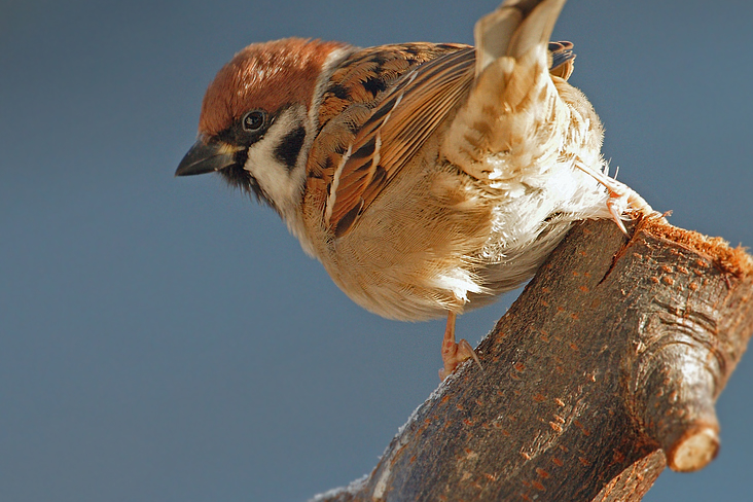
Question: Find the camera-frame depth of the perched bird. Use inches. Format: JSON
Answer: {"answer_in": 7.2}

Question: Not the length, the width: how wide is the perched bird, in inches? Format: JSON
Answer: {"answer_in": 2.4}

